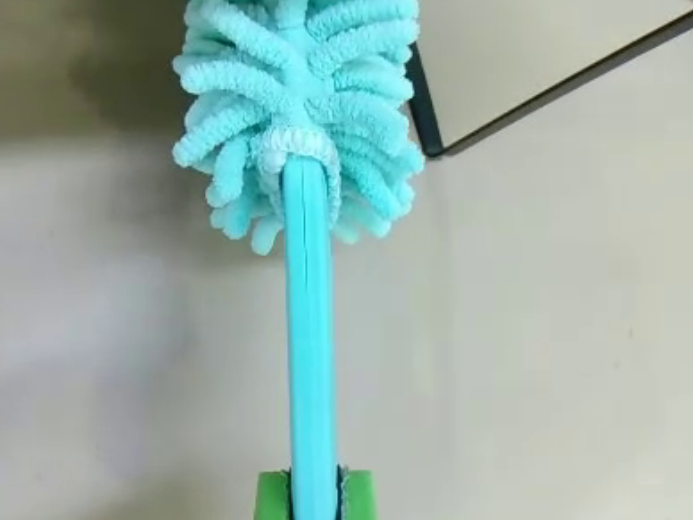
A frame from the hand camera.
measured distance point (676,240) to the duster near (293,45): 0.330 m
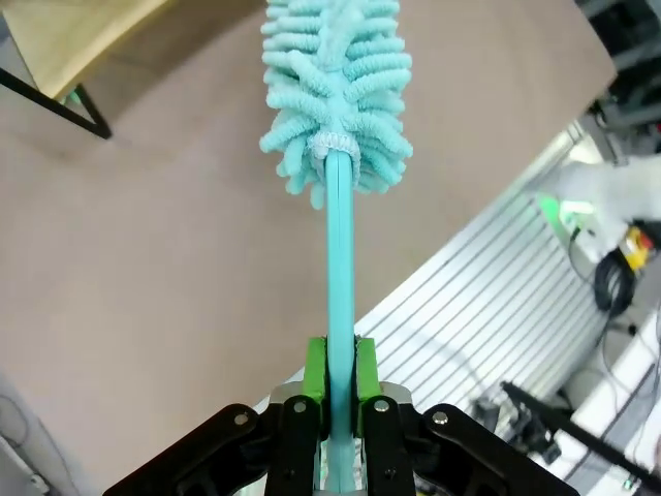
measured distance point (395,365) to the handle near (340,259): 0.564 m
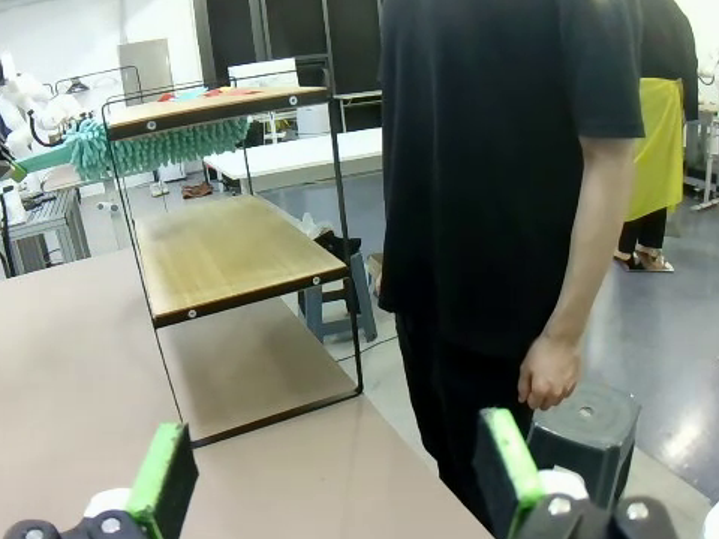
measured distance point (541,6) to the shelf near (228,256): 0.450 m
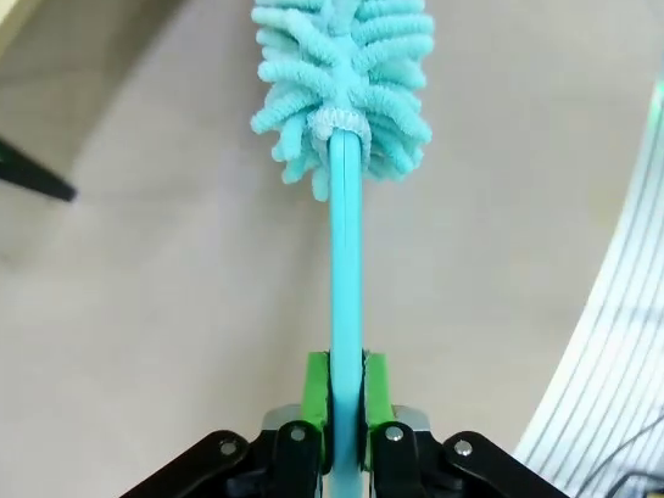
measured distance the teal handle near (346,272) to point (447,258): 0.200 m
